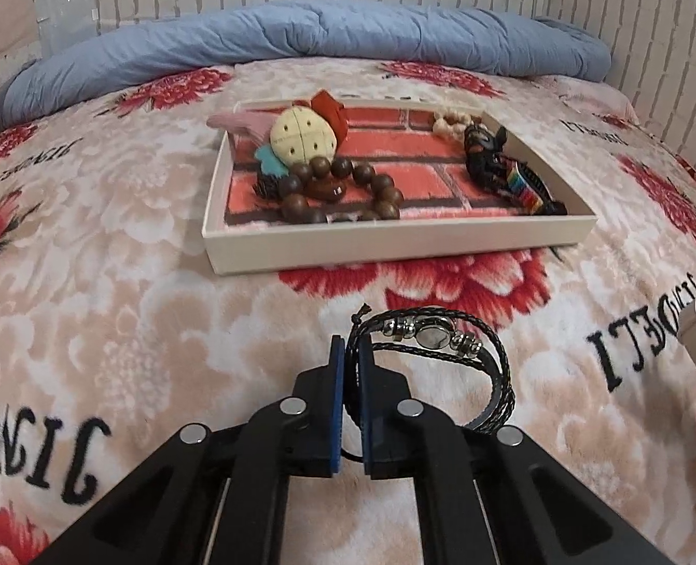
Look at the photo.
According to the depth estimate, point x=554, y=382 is 16.3cm from the camera.
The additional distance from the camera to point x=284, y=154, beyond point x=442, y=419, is 18.0cm.
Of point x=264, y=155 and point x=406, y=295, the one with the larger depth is point x=264, y=155.
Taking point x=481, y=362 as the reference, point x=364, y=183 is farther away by 13.2cm.
